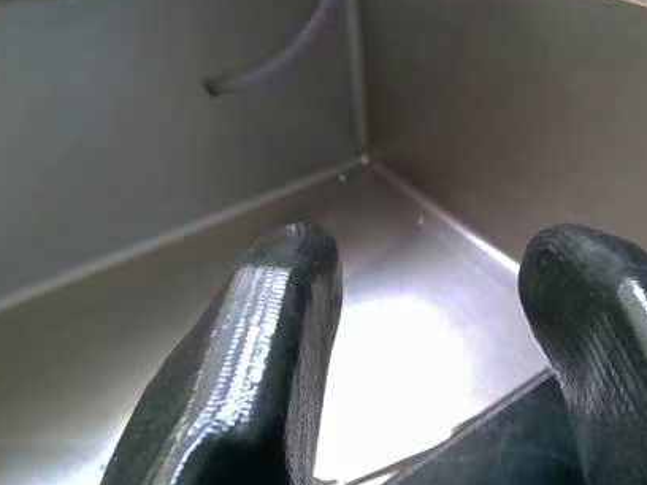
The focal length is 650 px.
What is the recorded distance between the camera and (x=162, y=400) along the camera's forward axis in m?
0.064

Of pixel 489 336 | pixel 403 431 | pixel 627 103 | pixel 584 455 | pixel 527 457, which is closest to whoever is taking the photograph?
pixel 584 455

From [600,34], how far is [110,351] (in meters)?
0.391

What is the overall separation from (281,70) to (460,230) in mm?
204

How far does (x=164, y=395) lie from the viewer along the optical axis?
6.5cm

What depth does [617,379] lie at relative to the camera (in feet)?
0.221

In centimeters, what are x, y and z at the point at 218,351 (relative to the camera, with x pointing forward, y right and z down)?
(6.6, -1.0, 1.1)

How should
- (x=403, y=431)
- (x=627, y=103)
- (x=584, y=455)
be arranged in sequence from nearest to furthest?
(x=584, y=455), (x=627, y=103), (x=403, y=431)

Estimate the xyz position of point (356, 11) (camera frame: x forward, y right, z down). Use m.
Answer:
(0.532, 0.028, -0.197)

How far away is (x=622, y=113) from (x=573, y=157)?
0.051 m

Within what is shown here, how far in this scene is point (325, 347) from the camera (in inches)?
3.35

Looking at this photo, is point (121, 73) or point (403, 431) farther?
point (121, 73)

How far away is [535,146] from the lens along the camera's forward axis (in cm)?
41.5

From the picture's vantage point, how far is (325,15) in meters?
0.530

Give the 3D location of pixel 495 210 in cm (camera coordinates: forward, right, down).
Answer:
(47.9, 13.3, -2.5)

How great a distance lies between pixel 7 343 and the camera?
495 millimetres

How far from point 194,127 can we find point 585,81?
310 mm

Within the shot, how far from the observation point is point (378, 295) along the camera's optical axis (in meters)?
0.495

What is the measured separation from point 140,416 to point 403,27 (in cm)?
47.0

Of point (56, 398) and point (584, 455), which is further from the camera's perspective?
point (56, 398)

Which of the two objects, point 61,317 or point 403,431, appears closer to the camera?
point 403,431

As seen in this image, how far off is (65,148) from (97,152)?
0.074ft

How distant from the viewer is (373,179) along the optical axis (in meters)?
0.606
